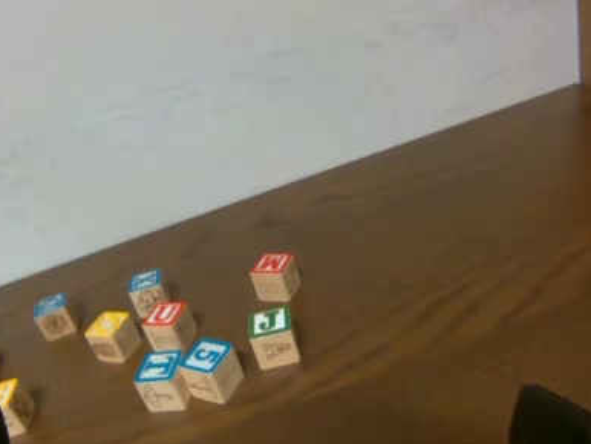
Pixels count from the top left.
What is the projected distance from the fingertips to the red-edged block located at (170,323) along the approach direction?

26.2 centimeters.

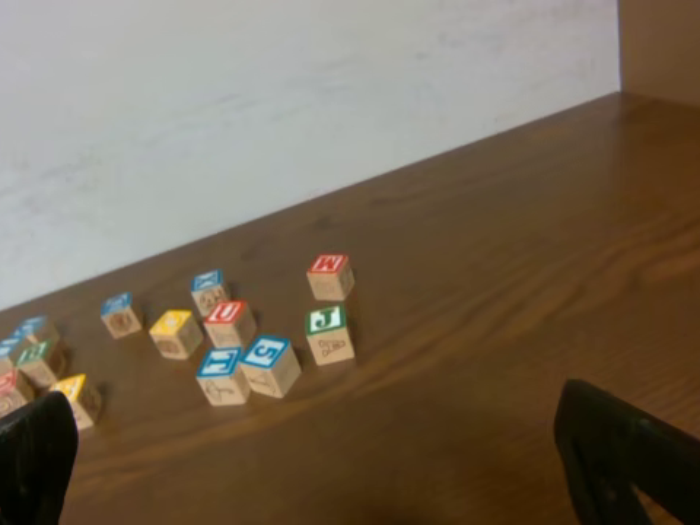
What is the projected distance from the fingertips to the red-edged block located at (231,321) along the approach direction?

26.2 centimeters.

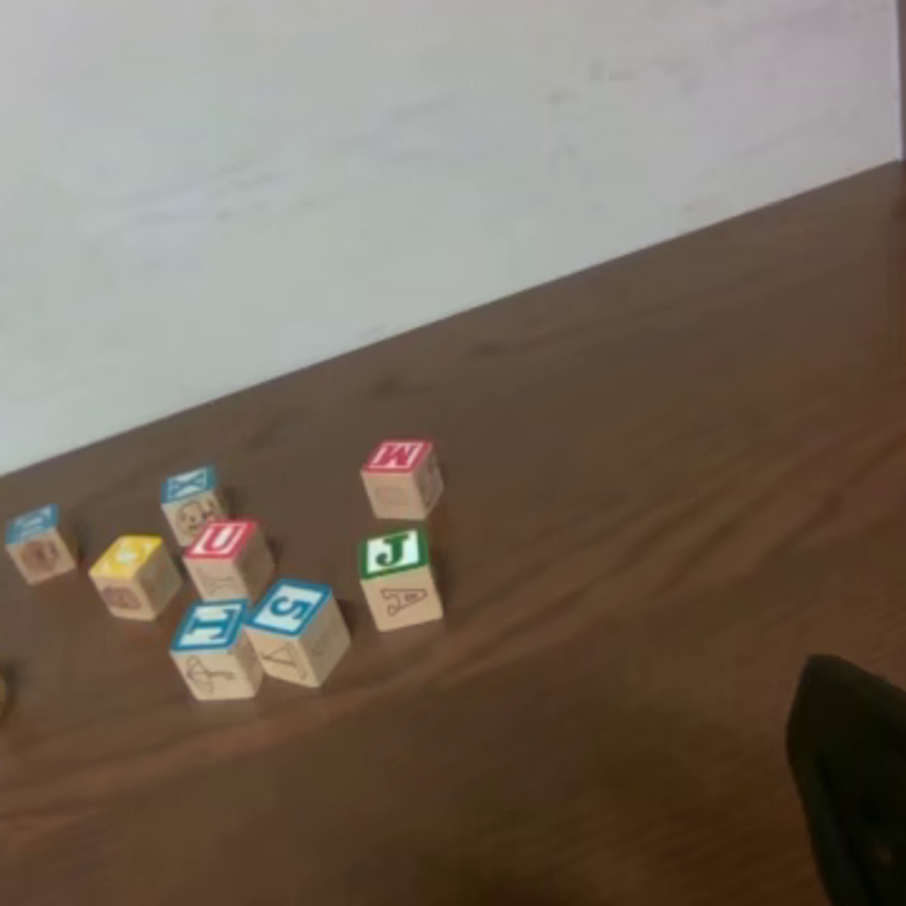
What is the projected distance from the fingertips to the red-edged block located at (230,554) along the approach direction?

26.3 centimeters.

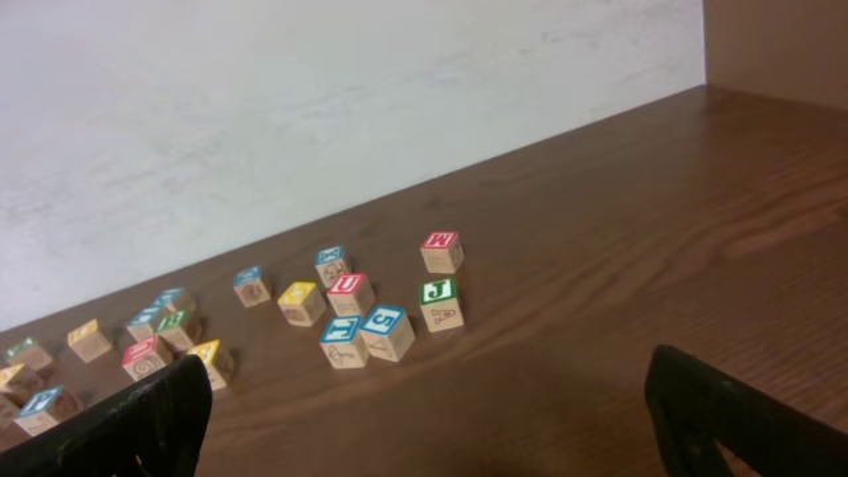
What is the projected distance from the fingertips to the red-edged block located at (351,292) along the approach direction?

26.3 centimeters.

